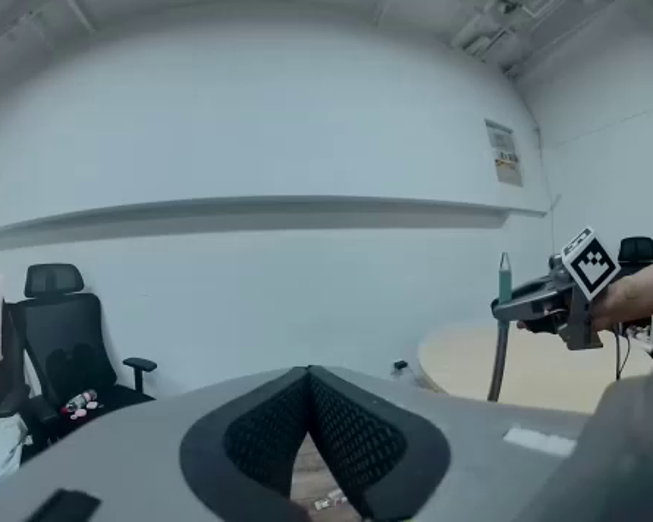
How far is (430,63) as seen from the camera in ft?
4.401

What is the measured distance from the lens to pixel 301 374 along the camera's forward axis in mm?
106

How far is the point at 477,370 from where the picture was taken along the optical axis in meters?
0.653

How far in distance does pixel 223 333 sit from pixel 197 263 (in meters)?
0.427

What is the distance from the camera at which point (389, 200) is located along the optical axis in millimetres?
1286

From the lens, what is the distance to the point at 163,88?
891 millimetres

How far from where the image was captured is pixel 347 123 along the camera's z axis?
3.824 ft

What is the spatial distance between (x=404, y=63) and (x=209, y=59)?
1.351m

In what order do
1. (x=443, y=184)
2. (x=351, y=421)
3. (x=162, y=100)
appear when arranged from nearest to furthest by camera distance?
(x=351, y=421)
(x=162, y=100)
(x=443, y=184)

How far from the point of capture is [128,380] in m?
0.995

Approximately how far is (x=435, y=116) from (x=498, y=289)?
1476 millimetres

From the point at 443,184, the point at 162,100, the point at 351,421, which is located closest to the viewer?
the point at 351,421

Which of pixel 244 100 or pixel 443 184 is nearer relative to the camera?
pixel 244 100

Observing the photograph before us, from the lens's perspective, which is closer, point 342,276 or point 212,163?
point 212,163

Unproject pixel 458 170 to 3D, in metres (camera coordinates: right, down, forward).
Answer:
(0.924, -0.616, 1.372)

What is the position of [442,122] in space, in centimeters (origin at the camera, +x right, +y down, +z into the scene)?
(84.1, -97.6, 134.5)

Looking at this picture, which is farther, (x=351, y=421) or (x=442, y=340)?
(x=442, y=340)

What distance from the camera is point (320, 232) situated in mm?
1284

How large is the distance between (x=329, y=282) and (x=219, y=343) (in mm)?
734

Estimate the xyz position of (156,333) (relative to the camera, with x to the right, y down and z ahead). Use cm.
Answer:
(-98.1, 43.5, 105.4)

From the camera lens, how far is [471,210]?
5.182 feet

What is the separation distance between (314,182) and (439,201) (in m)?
0.816

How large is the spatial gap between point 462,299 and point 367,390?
5.940 ft
